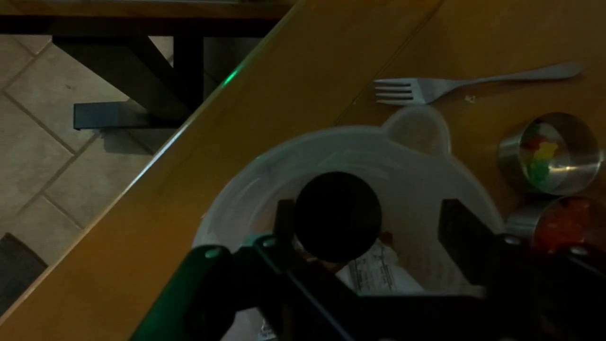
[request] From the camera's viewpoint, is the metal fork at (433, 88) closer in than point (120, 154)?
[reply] Yes
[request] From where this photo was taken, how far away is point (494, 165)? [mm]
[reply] Roughly 283 mm
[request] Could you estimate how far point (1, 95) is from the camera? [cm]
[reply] Roughly 110.9 cm
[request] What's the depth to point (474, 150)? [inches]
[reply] Roughly 11.1 in
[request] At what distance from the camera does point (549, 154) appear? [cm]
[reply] Roughly 27.5 cm
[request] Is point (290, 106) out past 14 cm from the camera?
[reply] Yes
